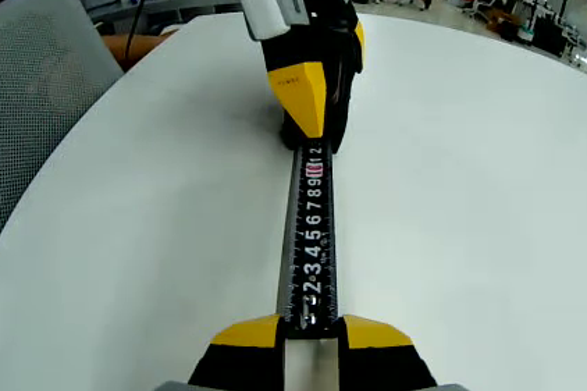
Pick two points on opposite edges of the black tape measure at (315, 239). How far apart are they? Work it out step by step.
Real size ≈ 2.4 cm
Opposite edges: (285, 239), (334, 239)
Size in pixels = 334 - 285 = 49 px
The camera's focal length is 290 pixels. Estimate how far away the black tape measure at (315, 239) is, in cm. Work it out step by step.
Depth = focal length · real size / size in pixels = 290 · 2.4 / 49 = 14.2 cm
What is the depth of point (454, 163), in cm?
21.3
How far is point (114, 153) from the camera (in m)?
0.208
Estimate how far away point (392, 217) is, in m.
0.175
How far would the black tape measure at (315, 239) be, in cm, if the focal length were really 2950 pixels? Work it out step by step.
Depth = focal length · real size / size in pixels = 2950 · 2.4 / 49 = 144.5 cm
